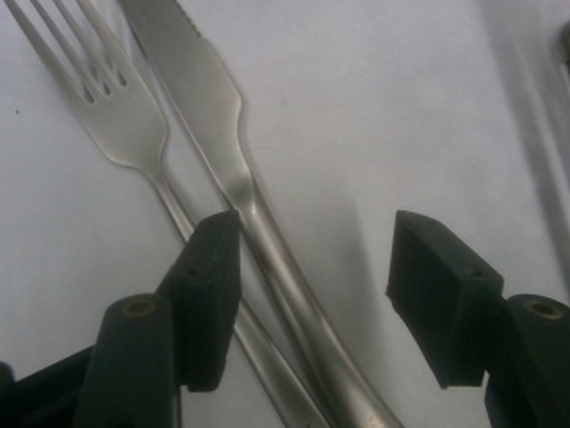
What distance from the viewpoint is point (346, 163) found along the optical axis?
0.129m

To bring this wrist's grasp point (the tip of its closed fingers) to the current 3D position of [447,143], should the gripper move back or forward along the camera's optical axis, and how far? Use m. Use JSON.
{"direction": "forward", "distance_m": 0.019}

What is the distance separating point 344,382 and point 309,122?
0.084 meters

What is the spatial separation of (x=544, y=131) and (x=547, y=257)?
4.4 centimetres

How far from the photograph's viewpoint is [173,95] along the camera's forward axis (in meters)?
0.127

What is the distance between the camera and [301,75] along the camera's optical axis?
0.131m

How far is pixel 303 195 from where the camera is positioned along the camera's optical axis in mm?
127

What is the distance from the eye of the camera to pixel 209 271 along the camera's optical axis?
0.071 meters

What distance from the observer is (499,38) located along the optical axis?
0.137 m

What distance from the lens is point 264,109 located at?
5.07 inches

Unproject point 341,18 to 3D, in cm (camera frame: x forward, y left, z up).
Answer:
(13.4, -1.9, 6.8)

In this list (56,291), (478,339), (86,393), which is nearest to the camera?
(86,393)

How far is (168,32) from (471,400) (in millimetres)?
156

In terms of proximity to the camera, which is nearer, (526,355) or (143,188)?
(526,355)

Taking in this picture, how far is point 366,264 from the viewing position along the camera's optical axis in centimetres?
12.6

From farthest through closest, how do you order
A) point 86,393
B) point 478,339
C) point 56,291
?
point 56,291 → point 478,339 → point 86,393

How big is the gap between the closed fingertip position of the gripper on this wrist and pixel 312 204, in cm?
1.8

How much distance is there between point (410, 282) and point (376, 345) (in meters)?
0.045

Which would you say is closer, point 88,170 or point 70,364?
point 70,364

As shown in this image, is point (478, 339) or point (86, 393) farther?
point (478, 339)

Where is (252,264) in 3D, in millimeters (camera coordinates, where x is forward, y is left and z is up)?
(123, 10, -16)

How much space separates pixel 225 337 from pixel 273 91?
0.084 meters

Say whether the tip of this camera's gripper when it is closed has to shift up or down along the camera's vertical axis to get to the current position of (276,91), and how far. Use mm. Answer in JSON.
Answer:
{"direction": "up", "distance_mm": 48}

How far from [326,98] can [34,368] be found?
0.126 m

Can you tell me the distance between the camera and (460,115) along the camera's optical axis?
0.133m

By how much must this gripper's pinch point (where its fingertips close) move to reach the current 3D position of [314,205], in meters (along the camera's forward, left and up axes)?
(0.014, -0.002, 0.009)

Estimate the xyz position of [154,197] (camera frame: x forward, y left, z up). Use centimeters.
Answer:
(12.3, 4.2, 0.5)
